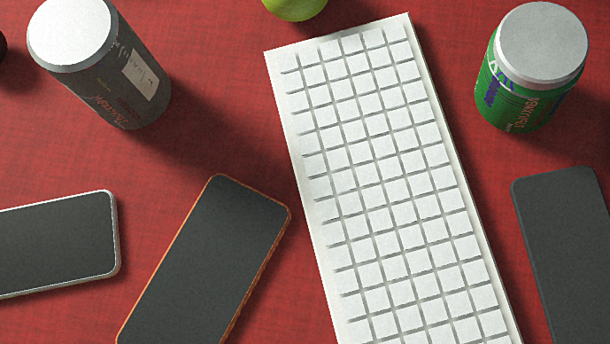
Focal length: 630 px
Let me know the depth of the phone at [578, 264].
0.466 meters.
Give me the depth of the jar at [530, 66].
0.418 meters.
Compute the depth of the can at [99, 58] in camera coordinates.
0.437 meters.
What's the distance to pixel [465, 182] from the camera position?
0.488 meters.
the depth at pixel [369, 307]?
0.468 meters.
Estimate how far from the lens pixel [297, 6] is.
0.519 meters.
